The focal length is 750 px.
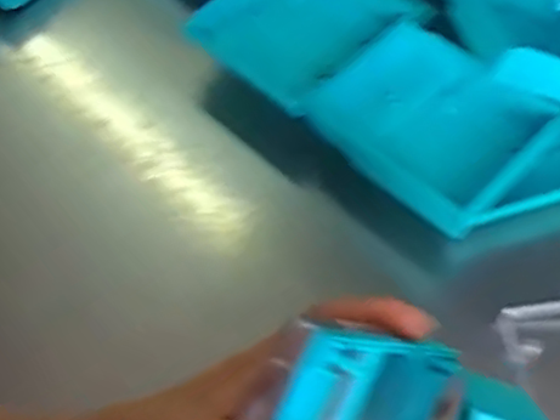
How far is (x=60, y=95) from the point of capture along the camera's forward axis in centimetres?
50.9

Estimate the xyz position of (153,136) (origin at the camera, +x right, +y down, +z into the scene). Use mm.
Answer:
(-84, -49, 499)

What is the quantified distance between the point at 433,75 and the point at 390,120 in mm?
40

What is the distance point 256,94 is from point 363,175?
8.2 cm

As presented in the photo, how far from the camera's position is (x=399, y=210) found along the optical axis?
46.7cm

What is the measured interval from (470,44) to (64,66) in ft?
0.904

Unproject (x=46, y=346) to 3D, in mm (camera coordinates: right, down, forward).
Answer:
(-211, 124, 664)

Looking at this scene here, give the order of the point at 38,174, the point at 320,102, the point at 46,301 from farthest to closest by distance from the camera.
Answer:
1. the point at 46,301
2. the point at 38,174
3. the point at 320,102

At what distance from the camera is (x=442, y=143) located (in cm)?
48.0

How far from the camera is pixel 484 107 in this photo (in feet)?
1.578

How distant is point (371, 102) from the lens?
1.579ft

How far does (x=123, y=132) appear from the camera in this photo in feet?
1.642

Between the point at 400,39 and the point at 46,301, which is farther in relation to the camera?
the point at 46,301

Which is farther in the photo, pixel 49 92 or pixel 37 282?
pixel 37 282

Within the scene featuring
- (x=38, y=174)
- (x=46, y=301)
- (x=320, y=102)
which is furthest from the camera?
(x=46, y=301)

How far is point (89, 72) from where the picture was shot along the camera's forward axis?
0.514 metres

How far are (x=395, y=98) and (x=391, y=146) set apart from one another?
0.102ft

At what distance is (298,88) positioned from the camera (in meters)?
0.466

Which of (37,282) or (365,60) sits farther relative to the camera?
(37,282)

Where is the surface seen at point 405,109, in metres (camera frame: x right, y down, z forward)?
(0.077, -0.063, 0.484)

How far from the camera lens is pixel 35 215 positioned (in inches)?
23.93

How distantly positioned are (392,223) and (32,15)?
313 mm

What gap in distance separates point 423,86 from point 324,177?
8.4cm
